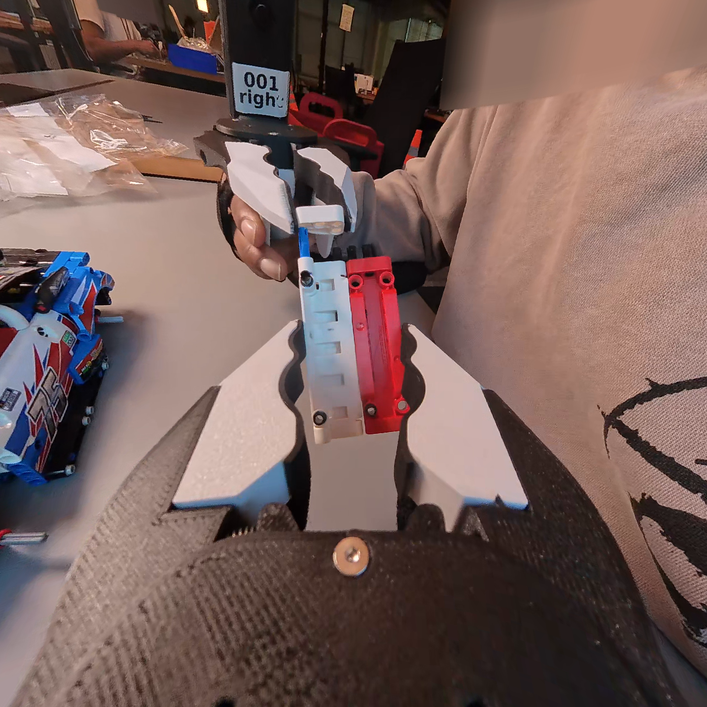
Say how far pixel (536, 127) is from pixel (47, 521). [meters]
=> 0.391 metres.
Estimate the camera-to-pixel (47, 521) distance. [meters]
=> 0.147 metres.
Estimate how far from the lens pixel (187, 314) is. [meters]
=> 0.277 metres.
